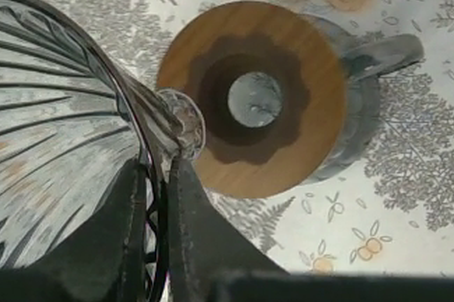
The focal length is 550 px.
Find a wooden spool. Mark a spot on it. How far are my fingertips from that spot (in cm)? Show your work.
Where the fingertips would meet: at (155, 175), depth ≈ 14.9 cm
Wooden spool: at (242, 38), depth ≈ 27.6 cm
Forward = object depth − fingertip depth = 27.6 − 14.9 = 12.7 cm
Right of the fingertips ≈ 4.2 cm
Down from the fingertips ≈ -5.2 cm
Total distance = √(forward² + right² + down²) = √(12.7² + 4.2² + (-5.2)²) = 14.4 cm
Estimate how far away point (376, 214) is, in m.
0.349
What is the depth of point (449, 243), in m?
0.330
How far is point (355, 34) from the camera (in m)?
0.353
